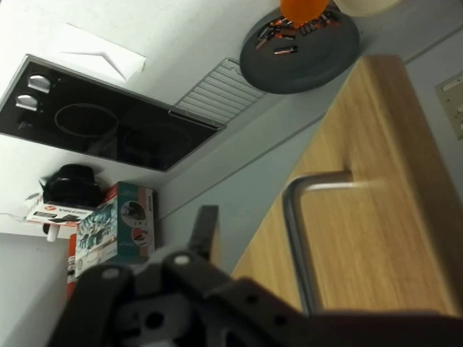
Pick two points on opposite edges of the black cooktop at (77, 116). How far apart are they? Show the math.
Actual size ~ 49.1 cm
Edge pixels: (8, 92), (187, 155)
Size in pixels = sqrt((187 - 8)**2 + (155 - 92)**2) = 190 px
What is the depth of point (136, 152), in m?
1.171
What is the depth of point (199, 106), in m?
1.018
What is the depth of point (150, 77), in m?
0.900
